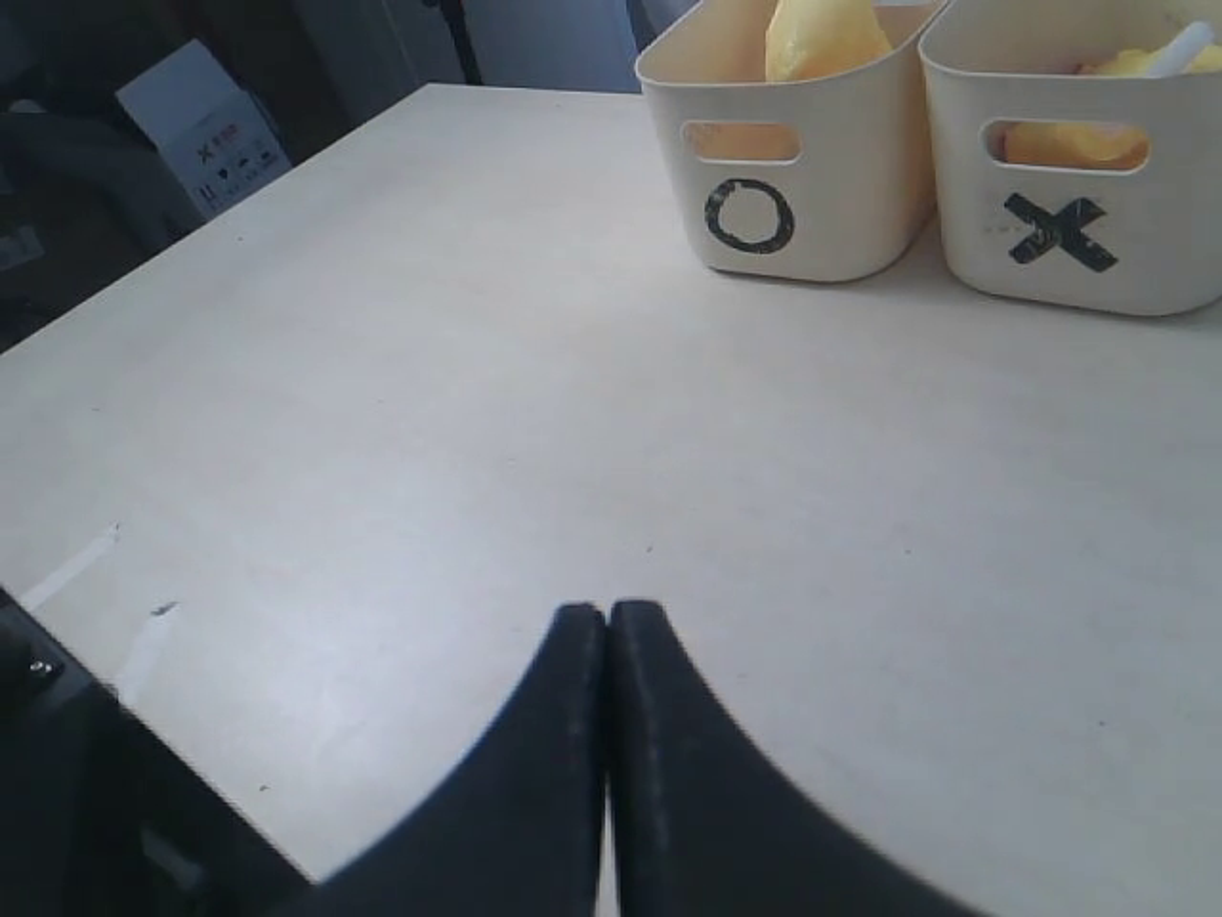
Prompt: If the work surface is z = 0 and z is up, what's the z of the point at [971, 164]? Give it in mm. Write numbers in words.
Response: Ninety millimetres

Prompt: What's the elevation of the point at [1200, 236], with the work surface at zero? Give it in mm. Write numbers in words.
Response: Fifty-three millimetres

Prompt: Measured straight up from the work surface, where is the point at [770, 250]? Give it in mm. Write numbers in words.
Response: Twenty-eight millimetres

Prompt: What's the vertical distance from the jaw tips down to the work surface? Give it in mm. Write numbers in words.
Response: Two hundred fifty-seven millimetres

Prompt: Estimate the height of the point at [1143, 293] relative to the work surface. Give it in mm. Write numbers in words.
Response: Twenty millimetres

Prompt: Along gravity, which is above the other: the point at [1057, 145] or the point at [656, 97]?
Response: The point at [656, 97]

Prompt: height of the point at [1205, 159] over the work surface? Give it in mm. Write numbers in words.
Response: Ninety-eight millimetres

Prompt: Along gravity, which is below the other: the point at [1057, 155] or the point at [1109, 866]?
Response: The point at [1109, 866]

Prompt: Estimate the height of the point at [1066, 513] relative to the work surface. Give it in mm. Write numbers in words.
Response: Zero millimetres

